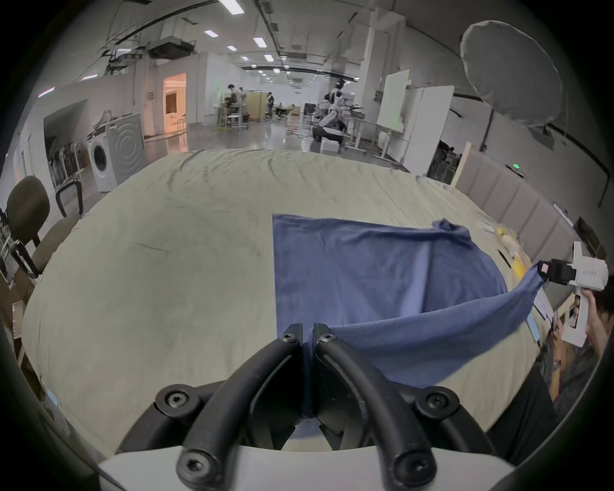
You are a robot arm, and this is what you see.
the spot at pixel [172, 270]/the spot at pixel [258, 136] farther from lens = The spot at pixel [258, 136].
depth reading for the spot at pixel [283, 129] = 468.8 centimetres.
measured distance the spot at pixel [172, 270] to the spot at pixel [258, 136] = 451.3 centimetres.
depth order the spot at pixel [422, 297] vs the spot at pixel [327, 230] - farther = The spot at pixel [327, 230].
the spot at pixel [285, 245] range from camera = 32.5 centimetres.
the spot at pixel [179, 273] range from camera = 25.1 centimetres.
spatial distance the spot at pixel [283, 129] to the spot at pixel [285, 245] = 562.4 centimetres.
